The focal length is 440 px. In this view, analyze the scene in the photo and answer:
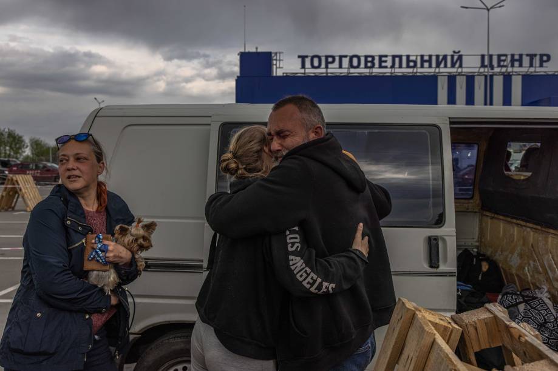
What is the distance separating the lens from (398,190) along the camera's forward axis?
9.37ft

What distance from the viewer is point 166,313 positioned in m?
2.84

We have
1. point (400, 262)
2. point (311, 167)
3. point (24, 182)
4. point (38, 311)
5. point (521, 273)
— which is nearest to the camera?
point (311, 167)

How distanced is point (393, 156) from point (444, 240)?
2.05 ft

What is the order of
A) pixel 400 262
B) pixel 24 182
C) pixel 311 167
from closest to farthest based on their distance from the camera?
pixel 311 167
pixel 400 262
pixel 24 182

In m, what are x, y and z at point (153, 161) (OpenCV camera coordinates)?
(-0.83, -0.16, 2.90)

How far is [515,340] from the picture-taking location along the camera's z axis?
1.32 meters

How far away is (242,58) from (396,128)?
67.3 ft

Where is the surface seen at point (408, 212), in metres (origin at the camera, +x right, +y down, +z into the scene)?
(0.83, 0.17, 2.81)

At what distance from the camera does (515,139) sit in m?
4.07

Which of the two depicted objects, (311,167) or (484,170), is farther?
(484,170)

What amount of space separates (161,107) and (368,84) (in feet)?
68.4

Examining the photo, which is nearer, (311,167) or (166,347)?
(311,167)

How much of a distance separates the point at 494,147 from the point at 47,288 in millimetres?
4099

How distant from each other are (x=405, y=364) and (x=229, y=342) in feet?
2.07

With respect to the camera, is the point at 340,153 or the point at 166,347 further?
the point at 166,347

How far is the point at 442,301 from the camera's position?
2.75 metres

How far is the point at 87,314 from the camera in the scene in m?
2.02

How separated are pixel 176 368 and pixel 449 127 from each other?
2372 mm

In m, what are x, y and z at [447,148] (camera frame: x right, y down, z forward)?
(1.08, -0.24, 2.83)

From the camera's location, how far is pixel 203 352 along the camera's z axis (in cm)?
176

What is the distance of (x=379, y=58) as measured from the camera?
81.3 ft

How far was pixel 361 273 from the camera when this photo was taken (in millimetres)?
1601
